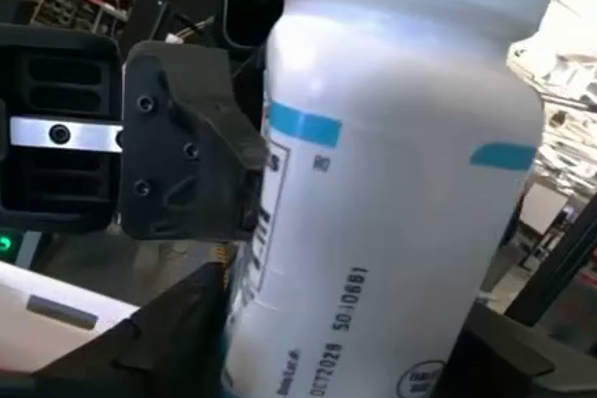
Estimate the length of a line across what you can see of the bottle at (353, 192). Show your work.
True size ≈ 3.8 cm
Edge pixels: (263, 180), (511, 214)
Size in the image = √((511 - 263)² + (214 - 180)²) = 250 px
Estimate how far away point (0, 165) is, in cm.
13.8
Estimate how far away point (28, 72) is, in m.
0.14
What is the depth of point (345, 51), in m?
0.06
